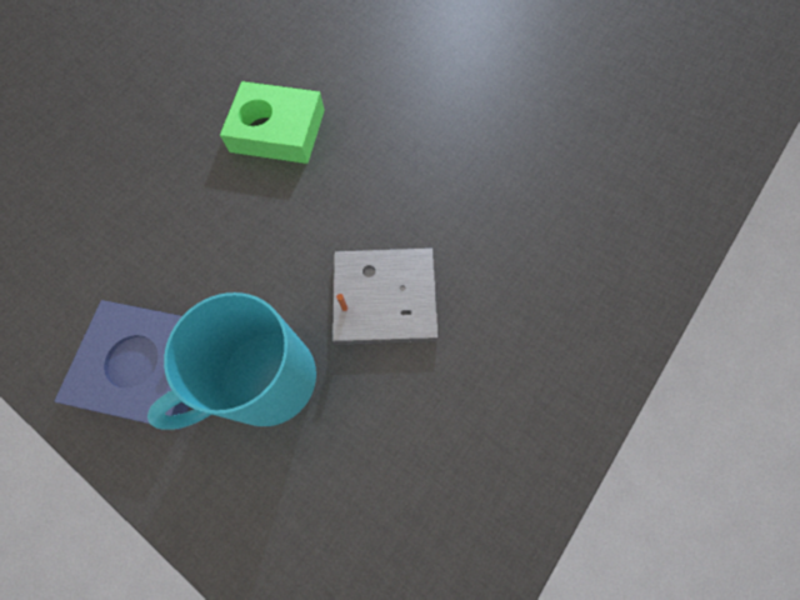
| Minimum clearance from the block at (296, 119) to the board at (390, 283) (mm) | 111 |
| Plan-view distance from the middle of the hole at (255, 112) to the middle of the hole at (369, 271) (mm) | 203 |
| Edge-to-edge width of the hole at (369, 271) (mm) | 12 |
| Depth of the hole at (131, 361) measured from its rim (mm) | 6 |
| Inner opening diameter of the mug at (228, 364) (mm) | 76 |
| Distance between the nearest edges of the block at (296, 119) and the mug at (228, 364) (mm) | 177 |
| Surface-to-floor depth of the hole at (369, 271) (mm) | 8 |
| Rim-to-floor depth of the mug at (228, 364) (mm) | 92 |
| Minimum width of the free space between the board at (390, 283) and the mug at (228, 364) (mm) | 21 |
